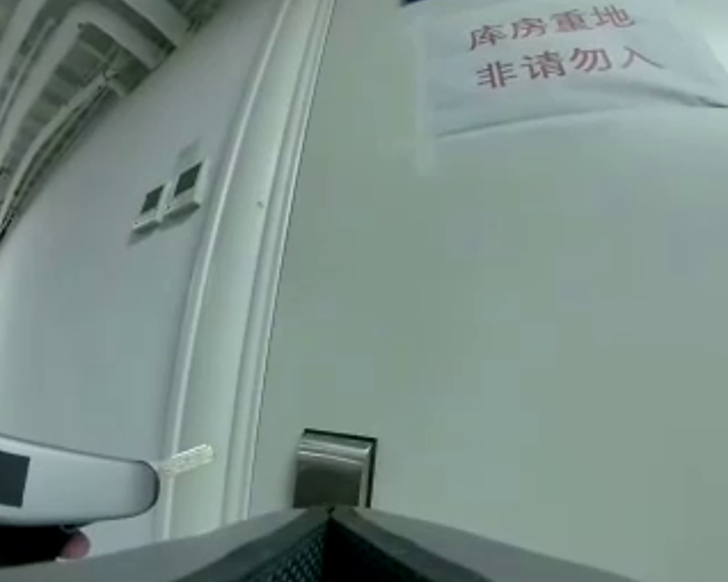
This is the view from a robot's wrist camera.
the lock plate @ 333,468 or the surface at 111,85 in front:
the lock plate @ 333,468
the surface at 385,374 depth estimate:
27.4 cm
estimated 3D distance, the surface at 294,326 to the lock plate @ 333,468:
14.2 cm
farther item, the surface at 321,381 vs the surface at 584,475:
the surface at 321,381
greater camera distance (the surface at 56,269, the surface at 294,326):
the surface at 56,269
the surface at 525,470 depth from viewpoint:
20.3 cm
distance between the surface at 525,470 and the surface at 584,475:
3.9 cm
